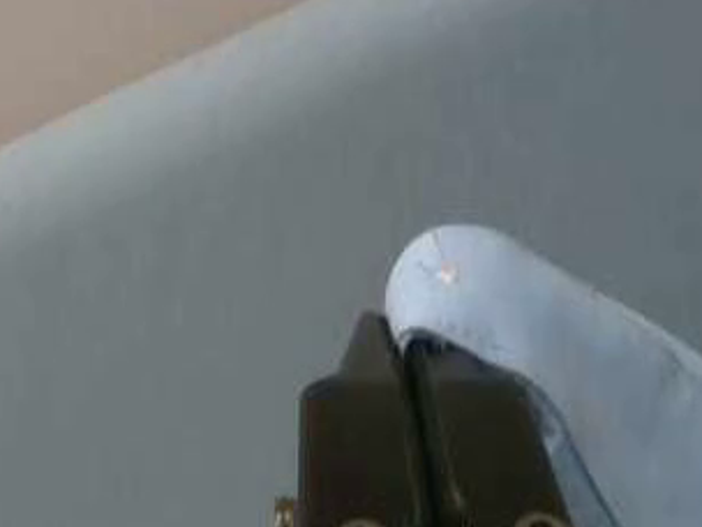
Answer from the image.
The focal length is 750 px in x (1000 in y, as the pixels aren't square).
The distance between the lens and the spot at column 451, row 88 is 473 mm.
The depth of the spot at column 45, row 389 is 487 mm.
The depth of the spot at column 636, row 165 is 490 mm.
The camera's distance to the spot at column 370, row 190 comes out to 481 mm.
Relative to the camera, the spot at column 93, row 410 sits at a depth of 493 mm.
